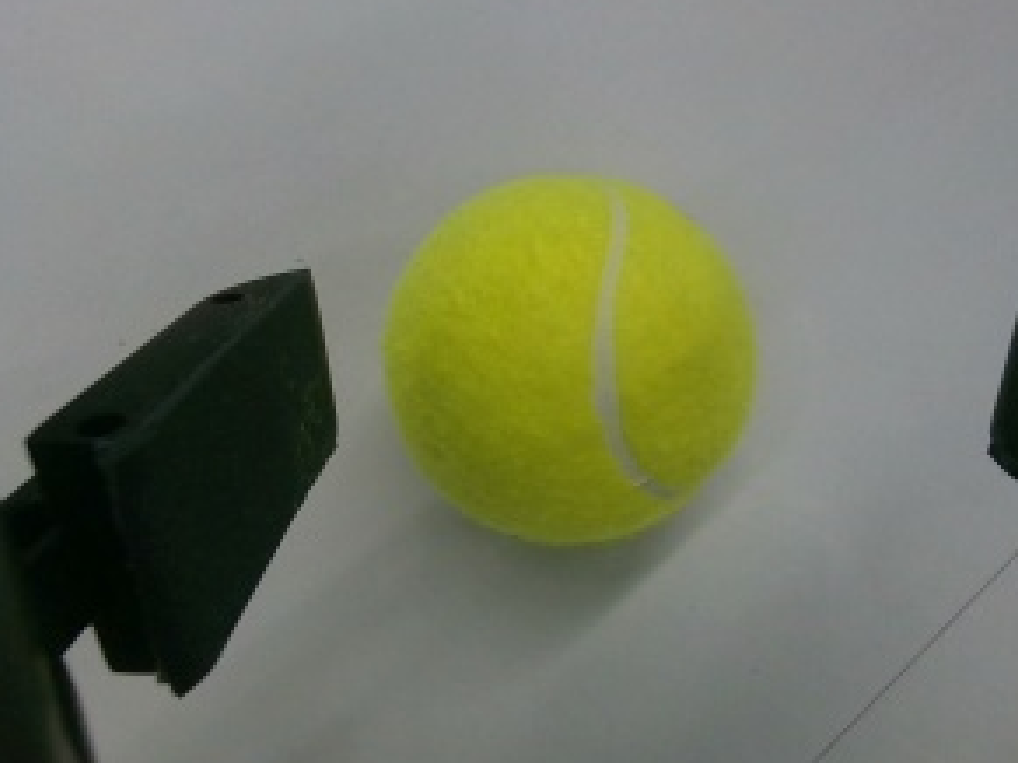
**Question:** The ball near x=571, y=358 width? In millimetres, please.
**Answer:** 60 mm

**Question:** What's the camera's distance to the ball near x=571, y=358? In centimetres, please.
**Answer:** 10.9 cm

